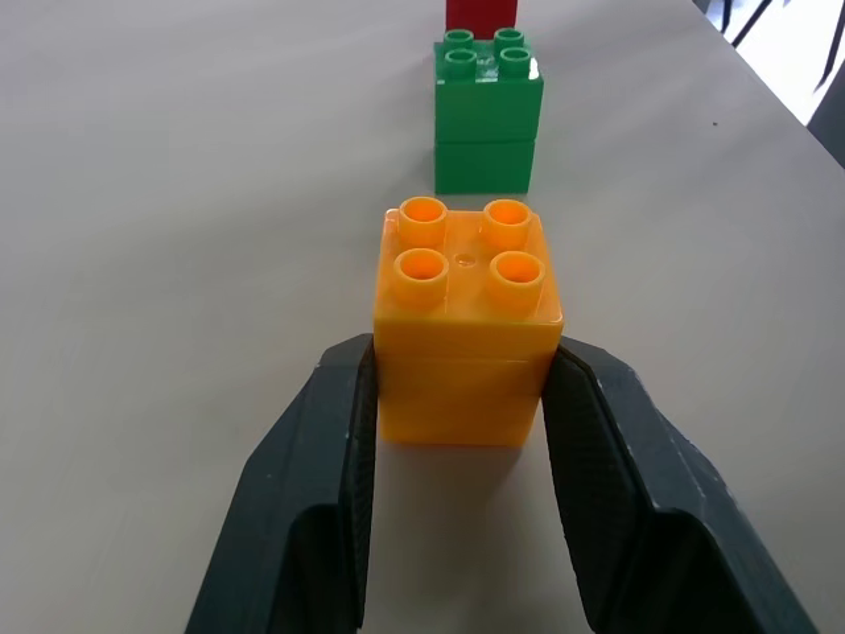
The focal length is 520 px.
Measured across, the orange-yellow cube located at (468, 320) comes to 30 mm.
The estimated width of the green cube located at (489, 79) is 31 mm.
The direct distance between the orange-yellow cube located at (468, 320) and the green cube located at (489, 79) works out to 95 mm.
